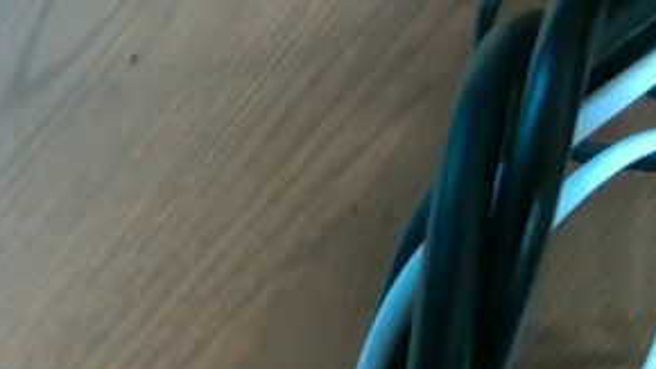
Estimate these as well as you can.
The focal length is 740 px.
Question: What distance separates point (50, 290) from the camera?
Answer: 40.8cm

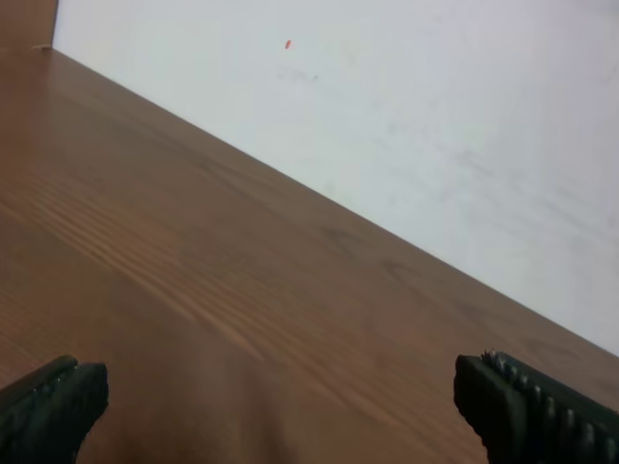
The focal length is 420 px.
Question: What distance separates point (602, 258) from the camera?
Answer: 58.3cm

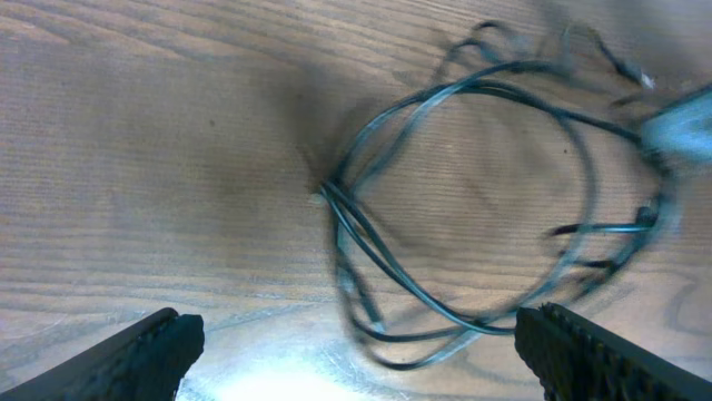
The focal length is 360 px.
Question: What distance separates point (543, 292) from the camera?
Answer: 31.1cm

